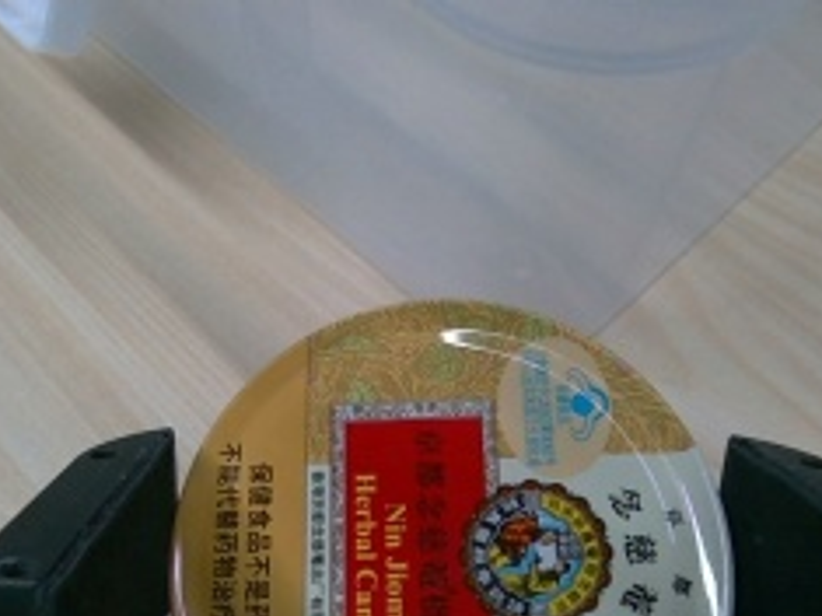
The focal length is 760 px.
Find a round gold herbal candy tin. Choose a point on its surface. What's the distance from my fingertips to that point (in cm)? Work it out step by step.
Where the fingertips would meet: at (429, 478), depth ≈ 11.2 cm
Round gold herbal candy tin: at (456, 554), depth ≈ 8.6 cm
Forward = object depth − fingertip depth = 8.6 − 11.2 = -2.6 cm
Right of the fingertips ≈ 0.1 cm
Down from the fingertips ≈ 0.7 cm
Straight-line distance = √(forward² + right² + down²) = √((-2.6)² + 0.1² + 0.7²) = 2.7 cm
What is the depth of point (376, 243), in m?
0.209
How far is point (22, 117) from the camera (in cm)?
23.4
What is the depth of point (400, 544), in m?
0.087
